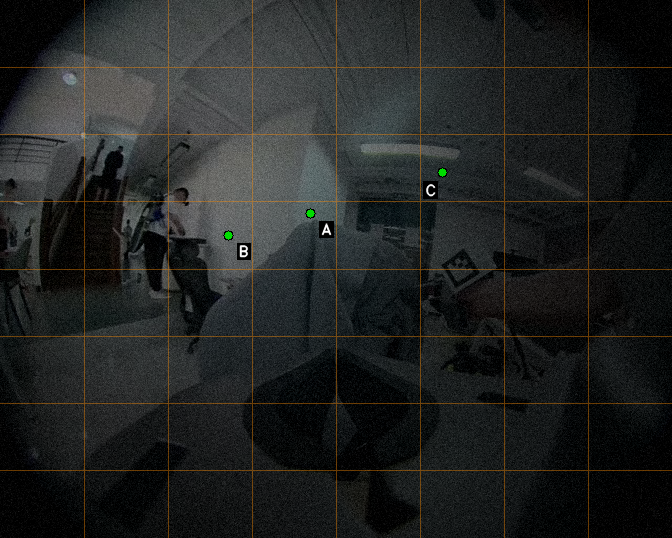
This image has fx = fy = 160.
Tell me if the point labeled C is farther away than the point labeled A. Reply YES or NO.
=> YES.
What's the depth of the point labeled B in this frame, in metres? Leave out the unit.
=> 1.89
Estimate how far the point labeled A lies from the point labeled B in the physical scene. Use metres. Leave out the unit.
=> 1.17
